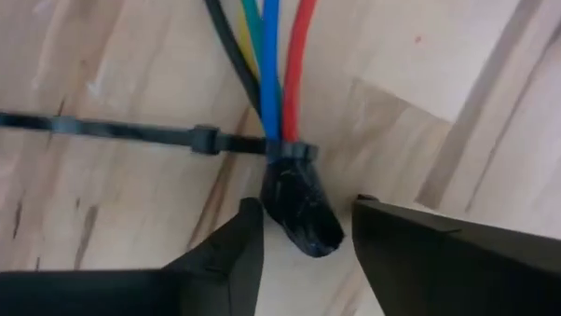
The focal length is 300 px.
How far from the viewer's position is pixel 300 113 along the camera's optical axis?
102 mm

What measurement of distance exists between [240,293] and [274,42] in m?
0.07

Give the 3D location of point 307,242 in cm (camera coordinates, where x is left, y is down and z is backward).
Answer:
(-0.8, 2.7, -9.5)

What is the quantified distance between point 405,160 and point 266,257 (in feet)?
0.20

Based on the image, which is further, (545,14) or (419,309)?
(545,14)

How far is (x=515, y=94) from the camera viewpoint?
0.11 m

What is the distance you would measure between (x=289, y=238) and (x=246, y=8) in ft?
0.26

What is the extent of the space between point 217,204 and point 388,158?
0.06 metres

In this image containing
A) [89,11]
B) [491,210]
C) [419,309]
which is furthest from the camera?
[491,210]

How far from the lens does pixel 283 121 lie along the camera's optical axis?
0.330 ft

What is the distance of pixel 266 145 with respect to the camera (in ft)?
0.33

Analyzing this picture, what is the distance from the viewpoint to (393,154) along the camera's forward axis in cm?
10.7

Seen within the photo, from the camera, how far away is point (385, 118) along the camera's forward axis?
10.5 cm

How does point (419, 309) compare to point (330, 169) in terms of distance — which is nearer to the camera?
point (419, 309)

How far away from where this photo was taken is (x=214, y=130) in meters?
0.10

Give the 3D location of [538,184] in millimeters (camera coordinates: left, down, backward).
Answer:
(-97, 10, -113)

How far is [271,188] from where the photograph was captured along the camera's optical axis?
101 mm
